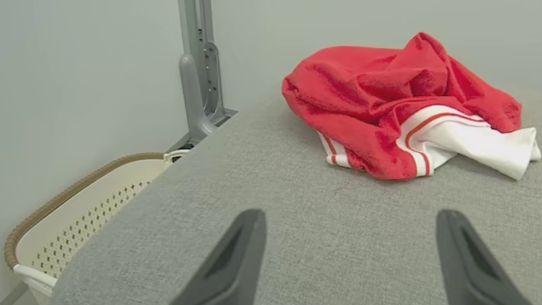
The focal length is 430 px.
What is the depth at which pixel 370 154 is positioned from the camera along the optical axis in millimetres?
317

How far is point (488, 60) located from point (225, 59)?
57.8 cm

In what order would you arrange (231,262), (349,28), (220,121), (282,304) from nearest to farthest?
1. (231,262)
2. (282,304)
3. (349,28)
4. (220,121)

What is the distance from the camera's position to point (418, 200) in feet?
0.982

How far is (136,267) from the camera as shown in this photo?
27.8 cm

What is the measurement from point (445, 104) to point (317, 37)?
0.609 metres

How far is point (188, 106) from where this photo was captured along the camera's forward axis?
3.148ft

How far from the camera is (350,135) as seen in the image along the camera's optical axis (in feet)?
1.096

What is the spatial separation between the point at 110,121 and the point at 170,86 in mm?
179

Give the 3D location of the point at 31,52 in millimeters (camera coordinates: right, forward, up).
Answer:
(-290, 579, 120)

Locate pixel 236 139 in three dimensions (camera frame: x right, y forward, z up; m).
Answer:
(-0.030, 0.407, 0.012)

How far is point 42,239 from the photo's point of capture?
60.9cm

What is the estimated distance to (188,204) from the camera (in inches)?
12.63

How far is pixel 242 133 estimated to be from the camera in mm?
417

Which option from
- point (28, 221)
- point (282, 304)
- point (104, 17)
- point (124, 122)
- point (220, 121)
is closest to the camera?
point (282, 304)

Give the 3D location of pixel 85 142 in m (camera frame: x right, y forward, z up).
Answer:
(-0.275, 0.692, 0.012)

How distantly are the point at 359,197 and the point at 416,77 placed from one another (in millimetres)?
121

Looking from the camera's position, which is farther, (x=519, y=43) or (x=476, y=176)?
(x=519, y=43)

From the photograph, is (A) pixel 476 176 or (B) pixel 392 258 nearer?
(B) pixel 392 258

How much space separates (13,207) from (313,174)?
0.436 metres

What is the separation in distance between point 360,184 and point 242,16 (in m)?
0.740

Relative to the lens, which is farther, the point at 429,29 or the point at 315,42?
the point at 315,42

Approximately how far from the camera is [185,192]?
0.334m
